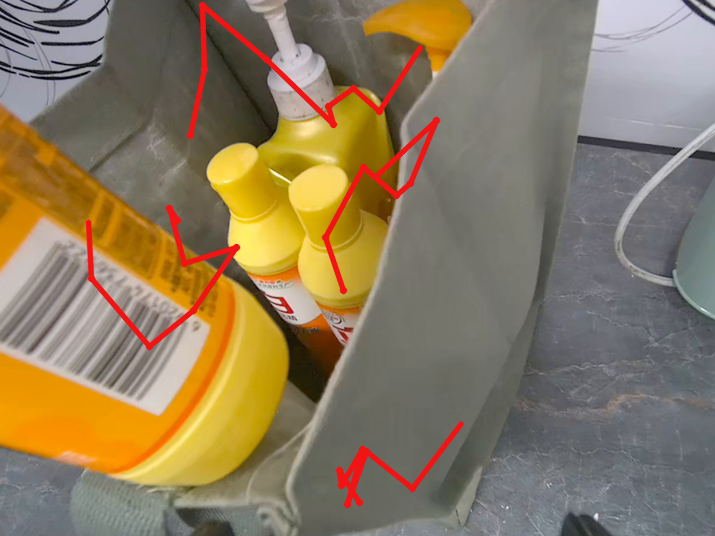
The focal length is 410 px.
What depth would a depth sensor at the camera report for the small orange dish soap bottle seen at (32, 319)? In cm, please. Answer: Around 8.4 centimeters.
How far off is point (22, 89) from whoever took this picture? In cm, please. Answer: Around 66.3 centimeters.
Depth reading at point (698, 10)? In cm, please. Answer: Around 38.4 centimeters.
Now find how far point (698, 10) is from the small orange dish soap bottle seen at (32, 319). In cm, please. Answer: Around 55.0 centimeters.
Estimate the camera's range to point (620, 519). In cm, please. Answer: Around 26.6 centimeters.
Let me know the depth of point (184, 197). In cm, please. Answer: Around 26.0 centimeters.
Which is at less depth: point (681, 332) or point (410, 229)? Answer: Point (410, 229).
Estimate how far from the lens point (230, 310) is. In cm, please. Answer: Around 11.8 centimeters.
